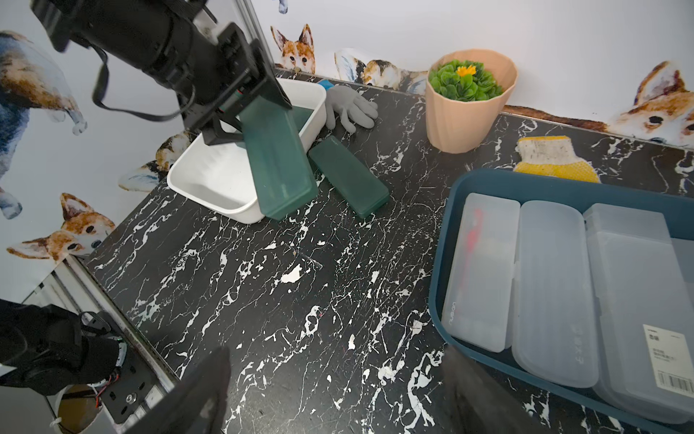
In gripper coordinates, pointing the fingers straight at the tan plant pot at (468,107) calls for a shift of 20.2cm right and 6.5cm up.
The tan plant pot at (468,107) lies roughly 40.9cm from the fingertips.
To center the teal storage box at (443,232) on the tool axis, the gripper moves 14.5cm right and 7.6cm down.
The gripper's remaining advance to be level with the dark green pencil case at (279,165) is 22.2cm.
